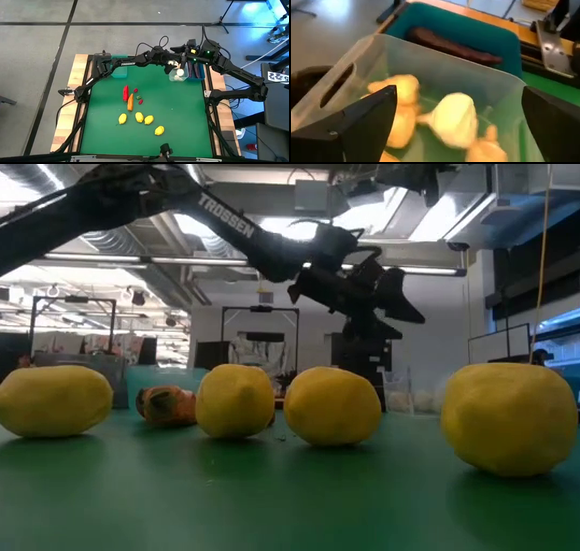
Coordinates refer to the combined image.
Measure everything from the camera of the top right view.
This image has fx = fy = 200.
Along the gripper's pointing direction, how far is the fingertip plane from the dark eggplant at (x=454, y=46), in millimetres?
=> 212 mm along the approach axis.
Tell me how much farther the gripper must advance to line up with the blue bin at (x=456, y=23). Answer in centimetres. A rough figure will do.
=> Approx. 23 cm.
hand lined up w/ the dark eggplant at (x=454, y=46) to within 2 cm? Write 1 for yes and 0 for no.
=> 0
